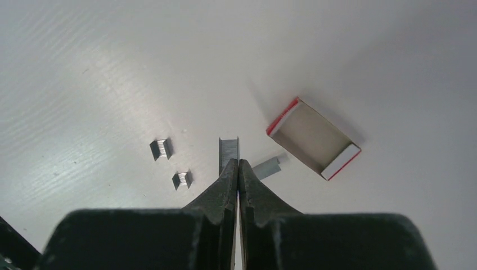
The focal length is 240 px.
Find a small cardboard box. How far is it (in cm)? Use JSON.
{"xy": [300, 129], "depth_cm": 19.8}
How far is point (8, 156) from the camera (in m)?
0.229
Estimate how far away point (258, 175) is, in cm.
21.7
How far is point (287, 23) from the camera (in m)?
0.172
